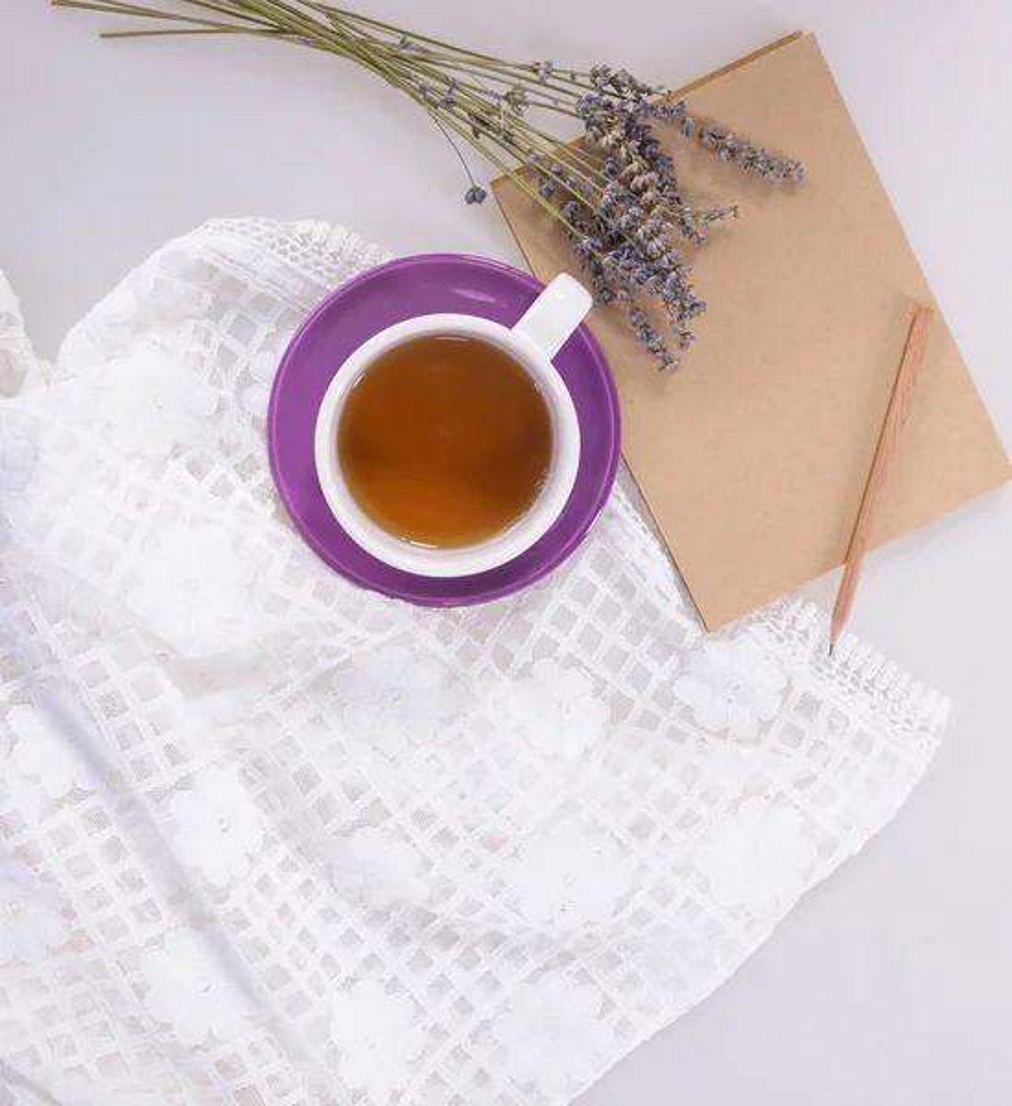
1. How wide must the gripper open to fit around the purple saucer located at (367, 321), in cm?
15.0 cm
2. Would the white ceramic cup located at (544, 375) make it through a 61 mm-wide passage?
no
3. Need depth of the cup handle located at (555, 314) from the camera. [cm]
64.0 cm
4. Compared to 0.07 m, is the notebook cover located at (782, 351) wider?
yes
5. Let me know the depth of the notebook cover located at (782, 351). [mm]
704 mm
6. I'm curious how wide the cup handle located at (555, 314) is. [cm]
1.9 cm
